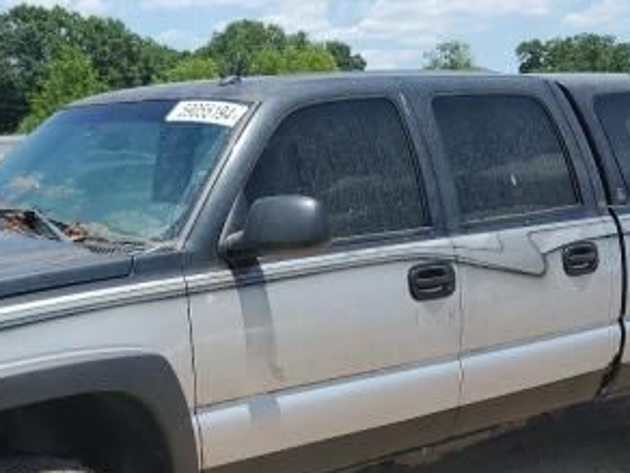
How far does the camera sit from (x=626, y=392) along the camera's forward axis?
17.2 ft

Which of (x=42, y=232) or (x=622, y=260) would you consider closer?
(x=42, y=232)

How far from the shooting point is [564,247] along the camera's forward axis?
473 cm

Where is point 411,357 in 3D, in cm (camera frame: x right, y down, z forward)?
(35, 45, 413)

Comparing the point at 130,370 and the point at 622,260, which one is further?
the point at 622,260

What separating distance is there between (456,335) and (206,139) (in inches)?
48.1

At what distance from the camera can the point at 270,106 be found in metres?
3.92

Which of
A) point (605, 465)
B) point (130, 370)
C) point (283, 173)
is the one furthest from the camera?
point (605, 465)

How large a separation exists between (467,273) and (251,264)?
103 centimetres

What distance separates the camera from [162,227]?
11.9ft

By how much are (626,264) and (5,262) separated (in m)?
2.84

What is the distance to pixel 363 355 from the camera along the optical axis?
156 inches

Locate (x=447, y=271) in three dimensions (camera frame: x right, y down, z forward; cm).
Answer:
(49, 13, 424)

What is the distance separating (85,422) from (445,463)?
2.80 m

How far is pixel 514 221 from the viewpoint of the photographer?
458 cm

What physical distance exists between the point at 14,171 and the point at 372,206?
1457 millimetres

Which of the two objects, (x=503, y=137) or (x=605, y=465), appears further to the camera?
(x=605, y=465)

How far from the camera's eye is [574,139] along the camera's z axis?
5.01 meters

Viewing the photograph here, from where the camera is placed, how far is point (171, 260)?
349 cm

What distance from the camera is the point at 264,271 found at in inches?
145

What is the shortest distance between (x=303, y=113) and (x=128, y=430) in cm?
129

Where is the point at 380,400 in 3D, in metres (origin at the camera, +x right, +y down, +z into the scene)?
(0.24, 0.59, 4.03)

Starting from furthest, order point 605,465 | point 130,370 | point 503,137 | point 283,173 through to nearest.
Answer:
point 605,465 → point 503,137 → point 283,173 → point 130,370
